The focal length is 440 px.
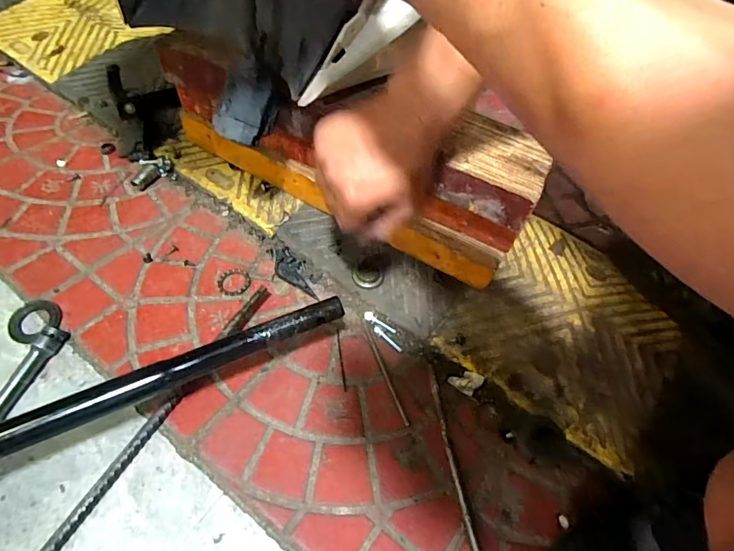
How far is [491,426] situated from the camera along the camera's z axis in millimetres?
480

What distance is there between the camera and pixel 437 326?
1.743 ft

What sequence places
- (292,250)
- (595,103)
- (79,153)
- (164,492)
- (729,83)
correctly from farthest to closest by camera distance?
(79,153) → (292,250) → (164,492) → (595,103) → (729,83)

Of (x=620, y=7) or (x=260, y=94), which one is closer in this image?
(x=620, y=7)

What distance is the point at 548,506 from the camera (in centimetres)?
43.6

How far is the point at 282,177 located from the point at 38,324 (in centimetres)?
32.7

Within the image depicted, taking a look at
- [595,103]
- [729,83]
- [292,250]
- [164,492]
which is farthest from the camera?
[292,250]

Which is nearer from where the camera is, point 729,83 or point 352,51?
point 729,83

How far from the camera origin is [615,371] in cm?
50.5

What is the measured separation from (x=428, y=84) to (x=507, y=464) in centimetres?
37.8

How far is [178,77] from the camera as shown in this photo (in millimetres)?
552

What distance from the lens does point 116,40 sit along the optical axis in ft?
2.570

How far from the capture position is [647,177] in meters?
0.151

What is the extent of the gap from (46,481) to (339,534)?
0.890ft

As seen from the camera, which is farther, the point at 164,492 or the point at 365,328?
the point at 365,328

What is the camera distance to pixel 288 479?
1.373ft

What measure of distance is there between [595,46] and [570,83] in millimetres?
13

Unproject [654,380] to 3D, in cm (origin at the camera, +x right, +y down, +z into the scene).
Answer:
(32.1, 11.7, 49.4)

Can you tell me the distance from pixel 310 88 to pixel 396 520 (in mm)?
417

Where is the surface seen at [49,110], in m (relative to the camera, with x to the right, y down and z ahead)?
(-0.507, -0.263, 0.704)

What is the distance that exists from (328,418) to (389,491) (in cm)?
9.3

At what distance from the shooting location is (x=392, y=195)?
1.224ft

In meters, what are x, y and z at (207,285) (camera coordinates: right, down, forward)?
(-0.196, 0.013, 0.541)
